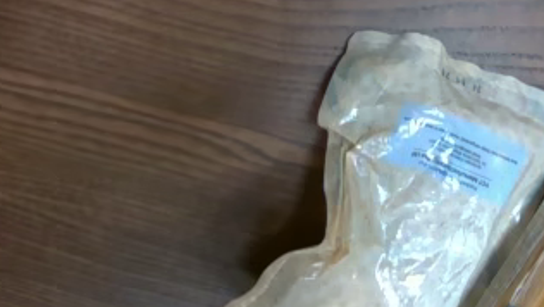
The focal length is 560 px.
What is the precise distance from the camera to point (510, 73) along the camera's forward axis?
30.5 cm

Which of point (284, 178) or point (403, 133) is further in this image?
point (284, 178)

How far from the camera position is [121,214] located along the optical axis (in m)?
0.332

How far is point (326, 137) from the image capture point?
317 mm

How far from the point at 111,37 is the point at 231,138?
0.087m

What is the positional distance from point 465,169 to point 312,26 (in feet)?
0.377

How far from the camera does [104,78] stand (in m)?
0.324

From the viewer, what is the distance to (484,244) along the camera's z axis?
11.32 inches

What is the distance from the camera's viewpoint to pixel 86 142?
329 mm

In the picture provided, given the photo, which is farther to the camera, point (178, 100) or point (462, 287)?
point (178, 100)

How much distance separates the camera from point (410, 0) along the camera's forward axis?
306 millimetres

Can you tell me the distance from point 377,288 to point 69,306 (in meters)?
0.182

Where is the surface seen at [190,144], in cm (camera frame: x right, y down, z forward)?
(-4.5, -0.5, 32.4)

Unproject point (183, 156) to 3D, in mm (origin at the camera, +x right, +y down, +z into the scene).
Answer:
(-49, 2, 325)

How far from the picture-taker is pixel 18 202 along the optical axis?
336 millimetres

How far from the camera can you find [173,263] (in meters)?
0.332

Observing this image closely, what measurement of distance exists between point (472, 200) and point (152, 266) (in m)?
0.185

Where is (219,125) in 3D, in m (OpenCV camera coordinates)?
(-0.029, -0.016, 0.322)

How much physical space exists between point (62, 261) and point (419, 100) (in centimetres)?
22.2

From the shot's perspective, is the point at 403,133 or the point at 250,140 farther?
the point at 250,140
